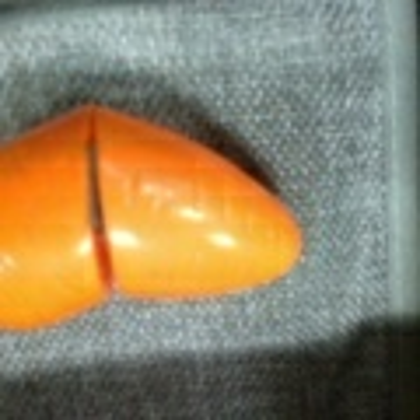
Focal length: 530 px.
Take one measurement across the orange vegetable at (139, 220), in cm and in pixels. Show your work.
Actual size ≈ 3.4 cm
Endpoints: (121, 116), (154, 299)
Apparent size = sqrt((154 - 121)^2 + (299 - 116)^2) = 186 px
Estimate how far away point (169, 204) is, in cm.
9.1
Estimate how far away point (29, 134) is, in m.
0.09
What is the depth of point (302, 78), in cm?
11.3
